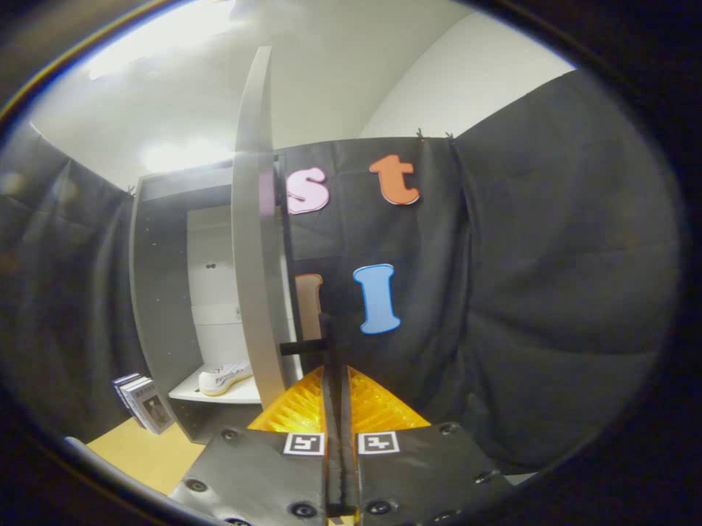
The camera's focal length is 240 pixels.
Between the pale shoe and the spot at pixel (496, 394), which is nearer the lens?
pale shoe
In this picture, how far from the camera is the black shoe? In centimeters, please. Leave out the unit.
not found
